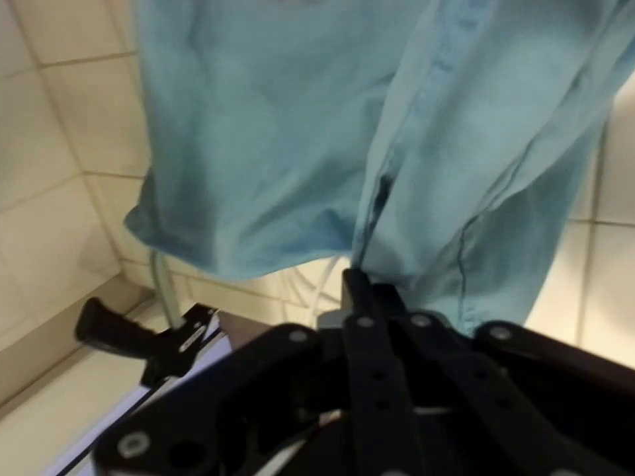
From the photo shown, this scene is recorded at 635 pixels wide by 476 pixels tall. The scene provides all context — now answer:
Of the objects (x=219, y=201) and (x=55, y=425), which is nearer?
(x=219, y=201)

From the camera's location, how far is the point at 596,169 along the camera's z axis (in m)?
0.255

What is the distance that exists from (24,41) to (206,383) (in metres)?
0.487

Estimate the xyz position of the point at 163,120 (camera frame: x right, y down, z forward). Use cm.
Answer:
(-10.5, -8.0, 32.4)

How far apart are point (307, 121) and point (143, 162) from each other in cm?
22.0

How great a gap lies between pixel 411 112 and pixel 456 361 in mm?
81

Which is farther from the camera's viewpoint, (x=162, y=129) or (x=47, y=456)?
(x=47, y=456)

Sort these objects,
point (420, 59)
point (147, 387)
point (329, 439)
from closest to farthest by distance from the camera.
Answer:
point (329, 439), point (420, 59), point (147, 387)

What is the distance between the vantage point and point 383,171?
15.6 cm

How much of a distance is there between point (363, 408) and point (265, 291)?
0.375m

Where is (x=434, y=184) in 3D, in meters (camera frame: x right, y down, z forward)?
(0.037, -0.017, 0.156)

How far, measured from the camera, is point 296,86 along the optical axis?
0.984ft

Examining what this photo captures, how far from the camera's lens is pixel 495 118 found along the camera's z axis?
15.6cm

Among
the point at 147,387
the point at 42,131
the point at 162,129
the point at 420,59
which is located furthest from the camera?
the point at 147,387

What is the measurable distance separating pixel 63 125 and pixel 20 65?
0.068m

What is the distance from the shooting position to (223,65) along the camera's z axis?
306 mm

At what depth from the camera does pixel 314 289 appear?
418 mm

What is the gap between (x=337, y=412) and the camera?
125mm

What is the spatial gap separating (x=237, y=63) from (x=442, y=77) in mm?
186

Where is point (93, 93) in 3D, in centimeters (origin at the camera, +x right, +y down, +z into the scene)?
(-21.1, -13.6, 44.3)

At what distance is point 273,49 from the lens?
29.2 centimetres

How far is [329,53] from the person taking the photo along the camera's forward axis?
28.2 cm

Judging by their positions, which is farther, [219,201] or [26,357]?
[26,357]
